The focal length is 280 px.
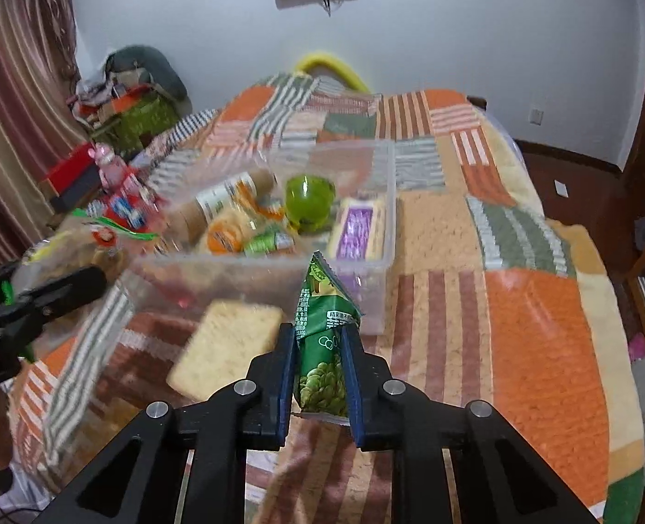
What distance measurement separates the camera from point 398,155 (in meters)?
0.482

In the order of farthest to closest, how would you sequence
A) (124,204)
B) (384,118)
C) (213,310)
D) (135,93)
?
(135,93)
(384,118)
(124,204)
(213,310)

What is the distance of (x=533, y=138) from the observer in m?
1.266

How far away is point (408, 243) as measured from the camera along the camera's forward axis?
238mm

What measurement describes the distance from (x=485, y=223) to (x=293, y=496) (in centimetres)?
25.3

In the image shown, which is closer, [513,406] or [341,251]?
[513,406]

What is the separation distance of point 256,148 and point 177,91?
4.467 ft

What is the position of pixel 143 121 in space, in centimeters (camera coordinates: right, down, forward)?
(-103.2, -82.3, 127.5)

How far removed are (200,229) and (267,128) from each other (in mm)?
467

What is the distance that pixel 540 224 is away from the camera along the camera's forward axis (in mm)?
214

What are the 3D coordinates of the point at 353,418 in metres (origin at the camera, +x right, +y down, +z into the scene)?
(0.009, 0.043, 0.071)

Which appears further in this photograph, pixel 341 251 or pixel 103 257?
pixel 341 251

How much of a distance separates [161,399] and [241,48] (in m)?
1.693

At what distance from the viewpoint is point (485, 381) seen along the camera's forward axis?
14.7 cm

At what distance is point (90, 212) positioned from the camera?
74.9 centimetres

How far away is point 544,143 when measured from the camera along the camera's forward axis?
4.145 feet

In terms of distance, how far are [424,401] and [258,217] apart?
0.183 meters

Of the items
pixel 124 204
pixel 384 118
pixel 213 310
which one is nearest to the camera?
pixel 213 310

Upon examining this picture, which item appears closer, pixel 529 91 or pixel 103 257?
pixel 103 257

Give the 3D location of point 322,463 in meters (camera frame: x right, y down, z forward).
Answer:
(0.000, 0.113, 0.132)

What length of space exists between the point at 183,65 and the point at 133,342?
1.808 meters

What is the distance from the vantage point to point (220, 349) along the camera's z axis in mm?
161

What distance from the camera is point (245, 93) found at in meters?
0.715
